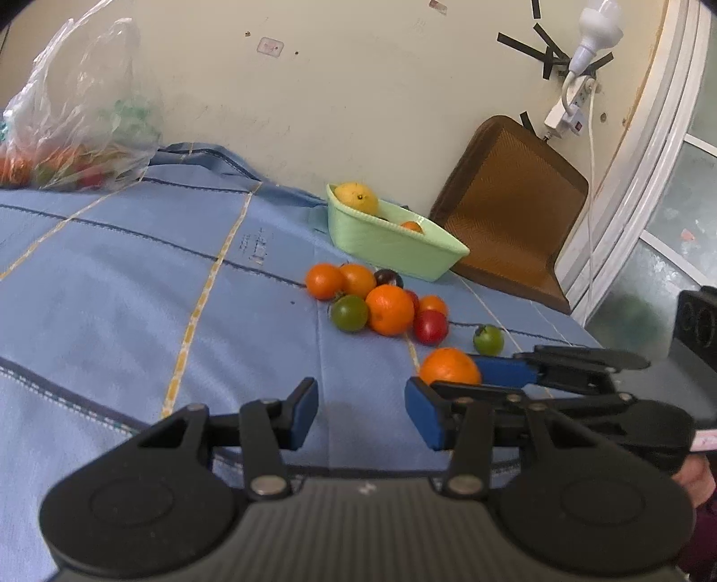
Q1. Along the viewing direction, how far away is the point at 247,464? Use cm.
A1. Around 6.4 centimeters.

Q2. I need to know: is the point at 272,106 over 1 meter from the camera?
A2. No

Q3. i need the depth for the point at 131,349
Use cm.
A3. Somewhere near 14.3 centimeters.

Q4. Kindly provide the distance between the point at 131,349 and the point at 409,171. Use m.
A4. Around 0.481 meters, point to point.

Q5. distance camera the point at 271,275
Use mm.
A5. It's 262 millimeters away.

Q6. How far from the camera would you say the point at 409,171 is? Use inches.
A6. Around 20.1 inches.

